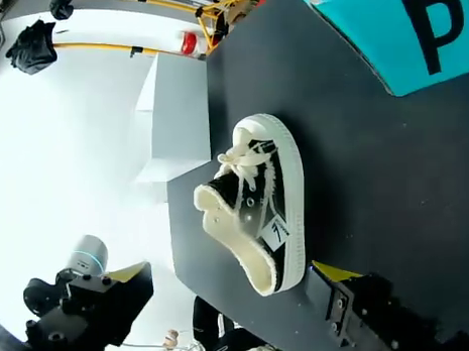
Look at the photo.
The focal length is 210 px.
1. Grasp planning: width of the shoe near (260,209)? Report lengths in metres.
0.140m
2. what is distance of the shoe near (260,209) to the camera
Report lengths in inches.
9.6in
